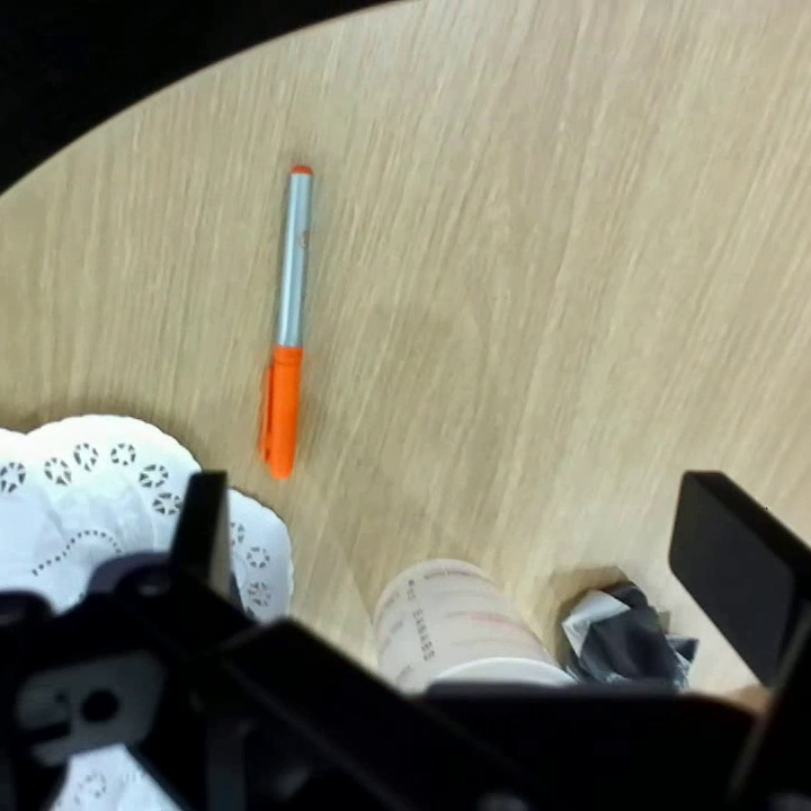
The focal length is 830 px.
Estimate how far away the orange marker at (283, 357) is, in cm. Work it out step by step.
Actual size ≈ 14.2 cm
Edge pixels: (275, 476), (297, 166)
Size in pixels = √((297 − 275)² + (476 − 166)²) = 311 px
Distance = focal length × actual size / size in pixels = 830 × 14.2 / 311 = 37.9 cm
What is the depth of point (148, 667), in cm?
11.0
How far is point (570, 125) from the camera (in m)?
0.36
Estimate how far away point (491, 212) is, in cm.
36.8
